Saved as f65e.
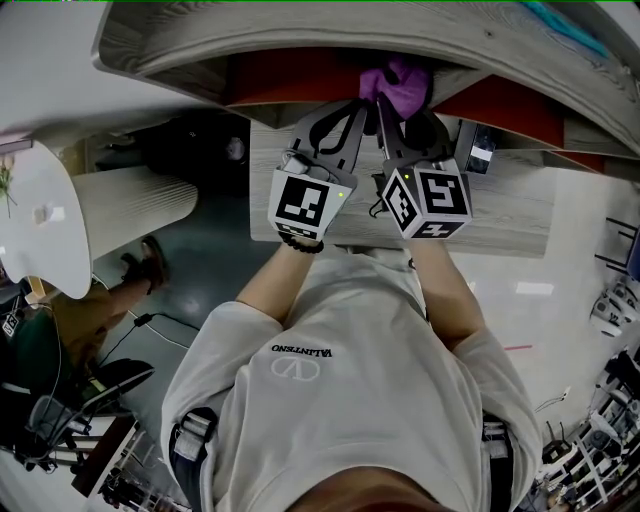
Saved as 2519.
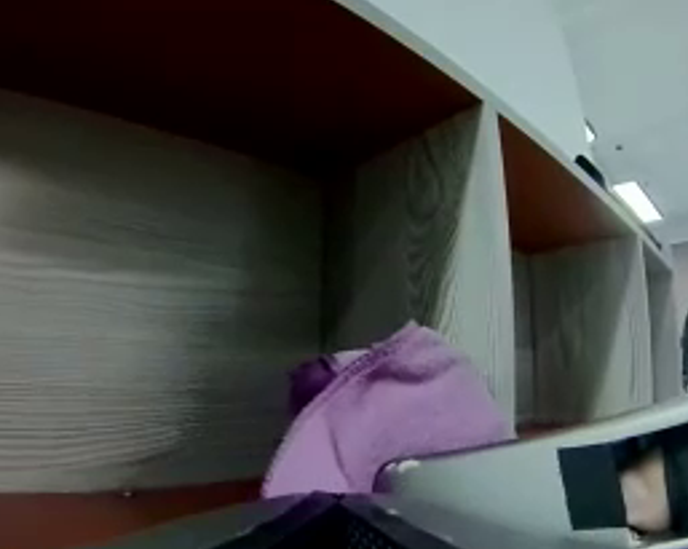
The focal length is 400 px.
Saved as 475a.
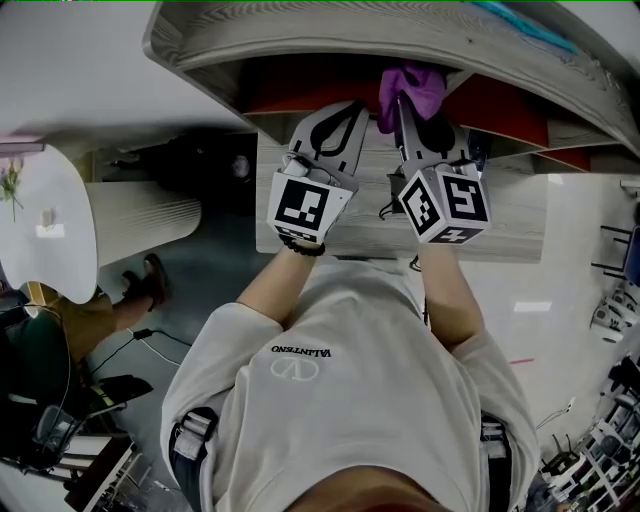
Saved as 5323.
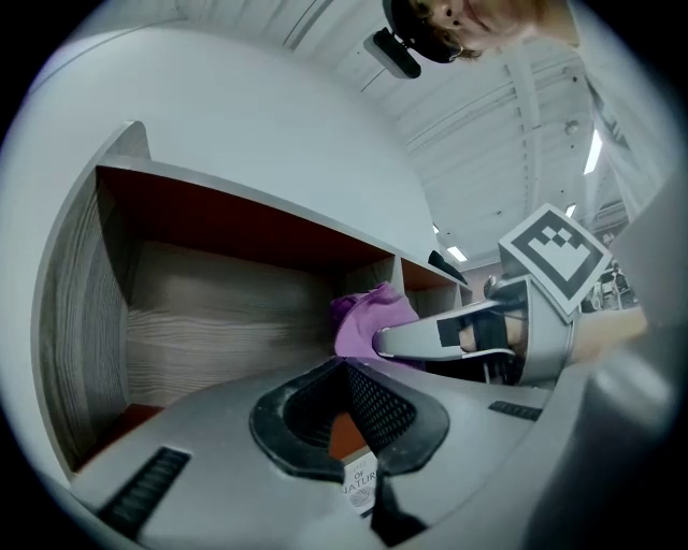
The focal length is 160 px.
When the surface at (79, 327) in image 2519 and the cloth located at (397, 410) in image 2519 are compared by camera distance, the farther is the surface at (79, 327) in image 2519.
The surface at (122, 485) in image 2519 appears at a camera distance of 18 cm.
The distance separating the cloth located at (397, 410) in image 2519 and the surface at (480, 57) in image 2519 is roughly 52 cm.
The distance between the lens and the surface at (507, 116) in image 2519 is 21 cm.
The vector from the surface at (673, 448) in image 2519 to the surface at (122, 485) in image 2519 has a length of 23 cm.
